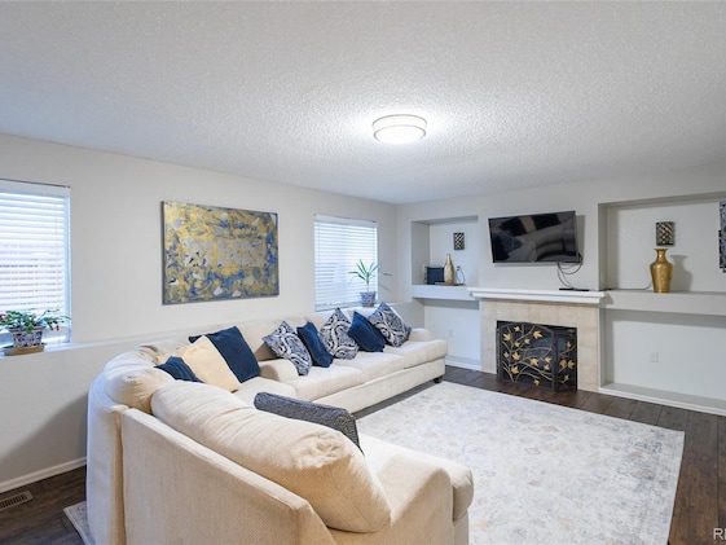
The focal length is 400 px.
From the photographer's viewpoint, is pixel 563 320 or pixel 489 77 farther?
pixel 563 320

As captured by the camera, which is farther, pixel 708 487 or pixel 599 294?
pixel 599 294

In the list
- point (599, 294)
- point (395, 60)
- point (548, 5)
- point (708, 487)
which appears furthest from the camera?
point (599, 294)

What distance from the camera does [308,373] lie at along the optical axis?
3629 mm

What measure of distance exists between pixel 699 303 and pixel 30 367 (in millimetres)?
5755

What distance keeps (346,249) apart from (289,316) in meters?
1.41

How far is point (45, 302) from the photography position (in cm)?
323

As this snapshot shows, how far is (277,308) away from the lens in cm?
469

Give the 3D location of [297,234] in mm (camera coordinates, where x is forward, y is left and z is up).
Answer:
(4892, 792, 454)

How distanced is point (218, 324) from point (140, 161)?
1.68m

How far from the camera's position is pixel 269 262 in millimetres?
4577

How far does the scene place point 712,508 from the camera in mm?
2272

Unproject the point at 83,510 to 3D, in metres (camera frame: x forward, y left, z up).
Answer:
(2.54, 1.71, -1.46)

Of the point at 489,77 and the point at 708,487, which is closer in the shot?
the point at 489,77

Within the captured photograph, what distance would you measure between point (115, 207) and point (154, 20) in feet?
7.64

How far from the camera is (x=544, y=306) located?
4.80 m

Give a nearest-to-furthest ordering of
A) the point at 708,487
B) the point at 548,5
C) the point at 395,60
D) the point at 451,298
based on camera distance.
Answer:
the point at 548,5 < the point at 395,60 < the point at 708,487 < the point at 451,298

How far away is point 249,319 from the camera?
4414mm

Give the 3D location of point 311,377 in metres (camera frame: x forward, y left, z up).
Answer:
(3.51, 0.45, -0.92)

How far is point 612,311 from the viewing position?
15.4ft

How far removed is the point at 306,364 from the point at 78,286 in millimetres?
1934

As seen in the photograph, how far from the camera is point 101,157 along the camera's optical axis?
3.44 metres

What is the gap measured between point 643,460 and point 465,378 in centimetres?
238
